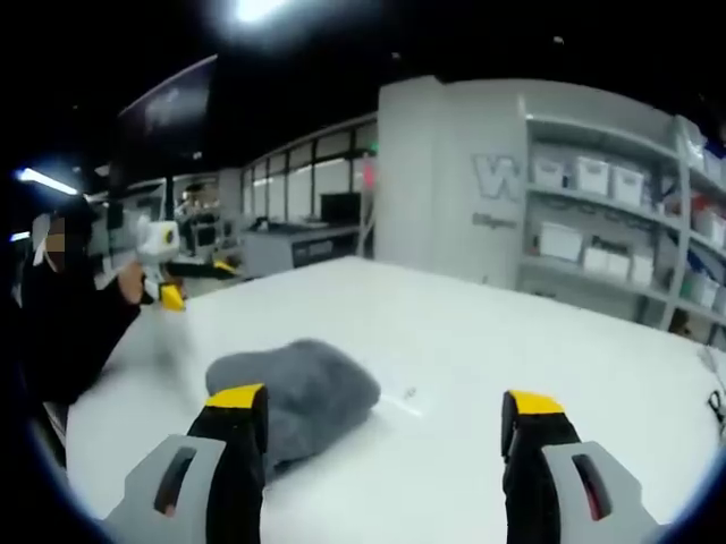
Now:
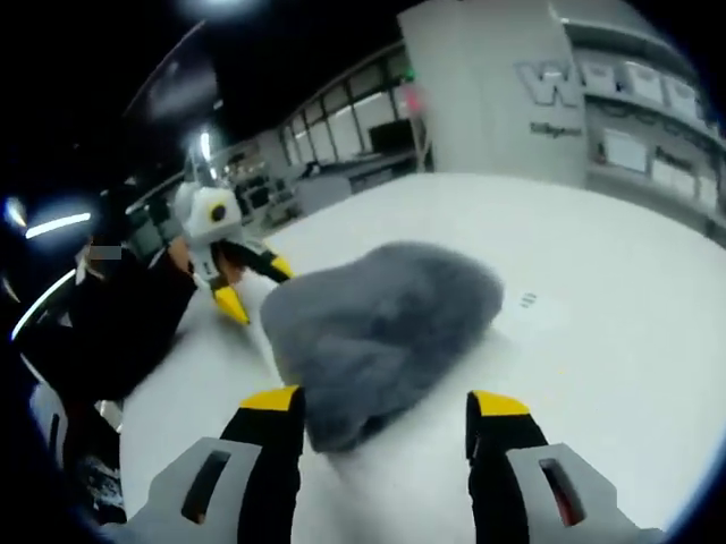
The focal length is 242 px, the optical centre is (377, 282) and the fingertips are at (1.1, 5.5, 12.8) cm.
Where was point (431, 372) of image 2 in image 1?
[322, 437]
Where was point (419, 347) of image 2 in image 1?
[316, 419]
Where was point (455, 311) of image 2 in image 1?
[344, 400]
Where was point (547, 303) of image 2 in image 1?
[424, 396]
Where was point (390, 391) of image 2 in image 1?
[293, 444]
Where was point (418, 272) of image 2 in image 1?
[321, 367]
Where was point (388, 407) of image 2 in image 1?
[292, 455]
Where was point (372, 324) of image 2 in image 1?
[285, 399]
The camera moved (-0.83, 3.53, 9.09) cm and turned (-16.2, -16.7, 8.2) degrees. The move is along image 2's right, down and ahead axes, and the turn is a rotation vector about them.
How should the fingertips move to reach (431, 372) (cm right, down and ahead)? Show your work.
Match in image 1: (322, 437)
Lens distortion: too large to triangulate
Depth by eye ~ 15.5 cm
Right of the camera ~ 3.7 cm
Down from the camera ~ 6.1 cm
Offset = (right, down, depth) - fingertips = (3.7, 6.1, 15.5) - (1.1, 5.5, 12.8) = (2.6, 0.6, 2.7) cm
Would closing now pinch that exact spot? no
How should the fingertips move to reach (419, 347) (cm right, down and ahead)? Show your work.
Match in image 1: (316, 419)
Lens distortion: too large to triangulate
Depth by eye ~ 16.0 cm
Right of the camera ~ 2.9 cm
Down from the camera ~ 4.4 cm
Offset = (right, down, depth) - fingertips = (2.9, 4.4, 16.0) - (1.1, 5.5, 12.8) = (1.8, -1.1, 3.2) cm
Would closing now pinch that exact spot? no
